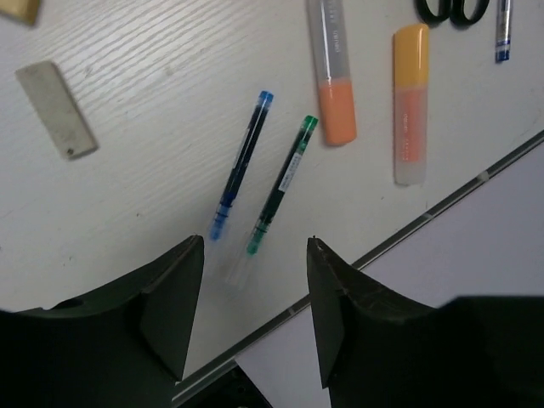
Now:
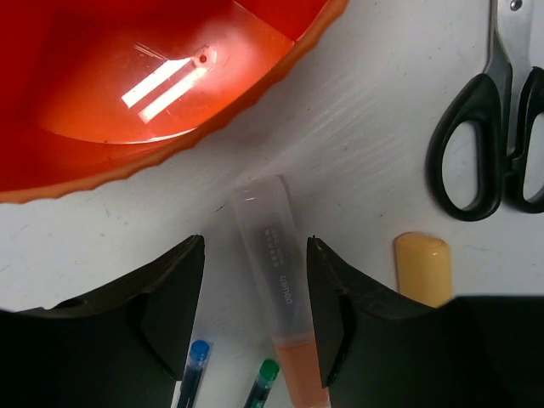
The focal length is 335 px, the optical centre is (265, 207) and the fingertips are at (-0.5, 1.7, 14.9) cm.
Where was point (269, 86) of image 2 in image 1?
out of view
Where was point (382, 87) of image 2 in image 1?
out of view
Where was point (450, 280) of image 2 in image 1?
[427, 72]
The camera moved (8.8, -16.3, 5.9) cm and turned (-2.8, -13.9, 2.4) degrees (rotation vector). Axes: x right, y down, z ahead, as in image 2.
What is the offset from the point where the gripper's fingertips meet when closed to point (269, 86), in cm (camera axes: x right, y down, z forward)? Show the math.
Match in image 1: out of view, so can't triangulate
Depth ≈ 13.8 cm
Right of the camera = (x − centre x) × depth ÷ focal length = (269 − 265) × 13.8 ÷ 335 = 0.2 cm
Down from the camera = (y − centre y) × depth ÷ focal length = (86 − 207) × 13.8 ÷ 335 = -5.0 cm
From the fingertips = (right, down, depth) − fingertips = (0.2, -5.0, 13.8) − (-0.5, 1.7, 14.9) = (0.7, -6.7, -1.1) cm
Between the fingers? no
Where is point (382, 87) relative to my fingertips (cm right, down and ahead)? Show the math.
Match in image 1: out of view, so can't triangulate
Depth ≈ 14.0 cm
Right of the camera = (x − centre x) × depth ÷ focal length = (382 − 265) × 14.0 ÷ 335 = 4.9 cm
Down from the camera = (y − centre y) × depth ÷ focal length = (87 − 207) × 14.0 ÷ 335 = -5.0 cm
From the fingertips = (right, down, depth) − fingertips = (4.9, -5.0, 14.0) − (-0.5, 1.7, 14.9) = (5.4, -6.7, -0.9) cm
Between the fingers? no
